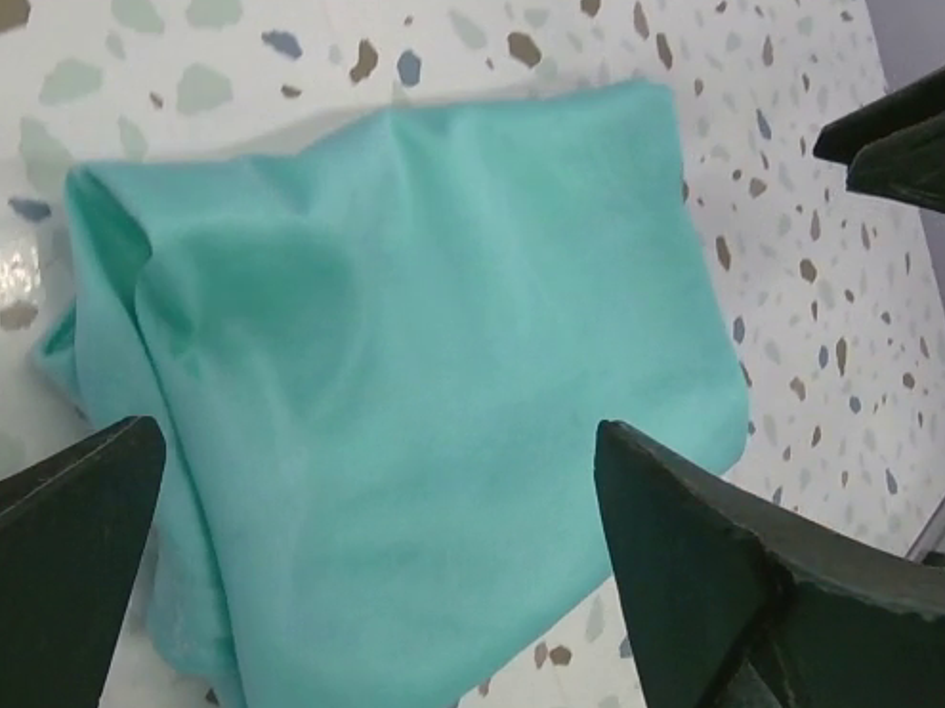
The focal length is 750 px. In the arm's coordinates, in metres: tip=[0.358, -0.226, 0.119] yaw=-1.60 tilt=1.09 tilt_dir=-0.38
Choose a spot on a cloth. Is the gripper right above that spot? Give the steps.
Cloth: pixel (380, 331)
Going straight down, the gripper lands at: (226, 430)
Offset right in the image ~ 0.056 m
Offset up in the image ~ 0.034 m
Image right, in the arm's axes = (cos(yaw), sin(yaw)) = (cos(-1.60), sin(-1.60)) = (-0.029, -1.000)
Image up, in the arm's axes = (-sin(yaw), cos(yaw)) = (1.000, -0.029)
Move = offset right * image right + offset up * image up = 0.056 * (-0.029, -1.000) + 0.034 * (1.000, -0.029) = (0.032, -0.057) m
Target = tip + move = (0.358, -0.226) + (0.032, -0.057) = (0.390, -0.283) m
Distance to move = sqrt(0.032**2 + (-0.057)**2) = 0.065 m
Lined up (within 0.02 m)? 0.065 >= 0.02, so no
